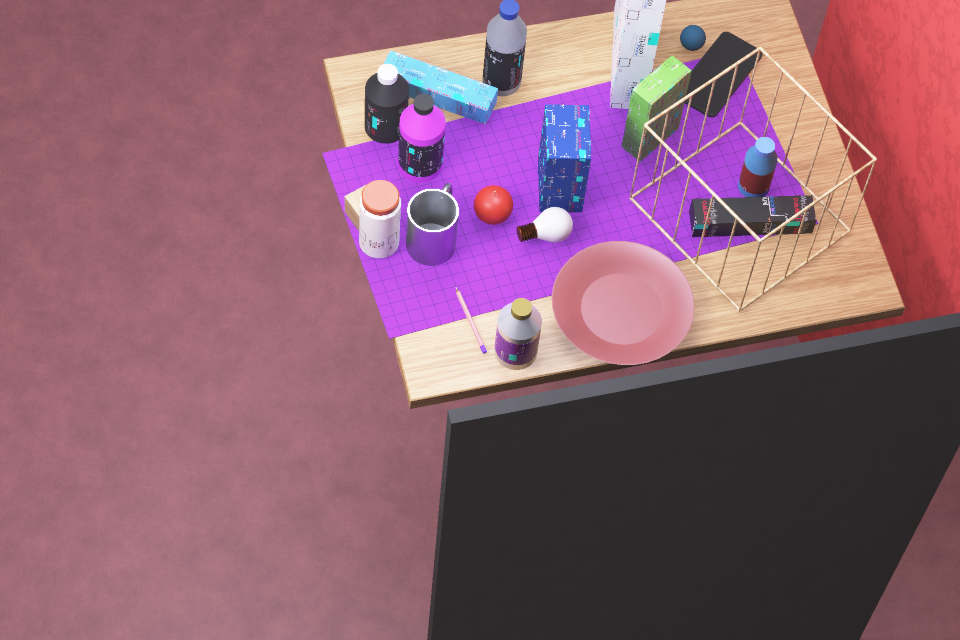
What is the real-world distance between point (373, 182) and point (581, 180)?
12.55 inches

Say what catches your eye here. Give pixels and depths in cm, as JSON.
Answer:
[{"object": "bottle", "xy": [421, 140], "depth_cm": 352.4}]

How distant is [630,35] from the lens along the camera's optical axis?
3.545 m

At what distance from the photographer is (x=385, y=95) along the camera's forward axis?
3.562 meters

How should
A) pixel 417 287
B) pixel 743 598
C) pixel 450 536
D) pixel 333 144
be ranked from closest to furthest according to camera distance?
pixel 450 536 < pixel 417 287 < pixel 743 598 < pixel 333 144

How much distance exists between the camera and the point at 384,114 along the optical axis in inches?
141.22

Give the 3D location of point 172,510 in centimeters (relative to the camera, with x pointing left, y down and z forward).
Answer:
(55.5, 34.4, 423.3)

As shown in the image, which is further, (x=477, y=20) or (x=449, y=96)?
(x=477, y=20)

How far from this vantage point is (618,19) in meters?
3.677

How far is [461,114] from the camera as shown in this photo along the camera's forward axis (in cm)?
368.6

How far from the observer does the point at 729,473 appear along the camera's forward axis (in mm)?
3355

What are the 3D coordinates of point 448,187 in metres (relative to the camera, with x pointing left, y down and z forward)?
(0.047, -0.199, 3.524)

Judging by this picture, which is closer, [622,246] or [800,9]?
[622,246]

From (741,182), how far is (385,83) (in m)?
0.572

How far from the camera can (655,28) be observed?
3526mm

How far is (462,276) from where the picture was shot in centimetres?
354.6

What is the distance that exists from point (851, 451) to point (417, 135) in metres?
0.795

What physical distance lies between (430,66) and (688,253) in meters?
0.505
